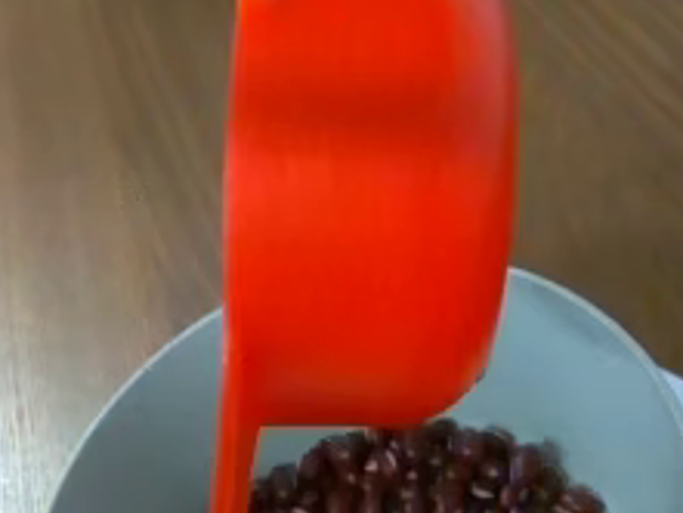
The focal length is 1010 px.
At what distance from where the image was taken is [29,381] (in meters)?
0.350

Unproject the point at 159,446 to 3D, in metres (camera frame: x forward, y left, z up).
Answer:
(0.210, 0.039, -0.040)

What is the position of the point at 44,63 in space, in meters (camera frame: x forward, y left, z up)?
(0.512, 0.155, 0.101)

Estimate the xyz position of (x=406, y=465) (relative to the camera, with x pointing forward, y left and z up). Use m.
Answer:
(0.217, -0.013, -0.045)

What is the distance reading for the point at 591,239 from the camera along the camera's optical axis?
1.020ft

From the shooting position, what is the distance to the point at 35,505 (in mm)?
310

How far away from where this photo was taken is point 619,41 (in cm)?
36.9

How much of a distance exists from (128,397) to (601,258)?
15.8 centimetres

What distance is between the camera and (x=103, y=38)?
509 mm

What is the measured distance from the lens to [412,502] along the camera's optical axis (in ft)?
0.688

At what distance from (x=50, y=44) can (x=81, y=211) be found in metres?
0.156

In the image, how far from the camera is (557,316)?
188mm

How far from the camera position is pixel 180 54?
0.470 meters

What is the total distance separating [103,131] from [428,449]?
0.279 m

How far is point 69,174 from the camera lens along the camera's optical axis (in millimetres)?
434
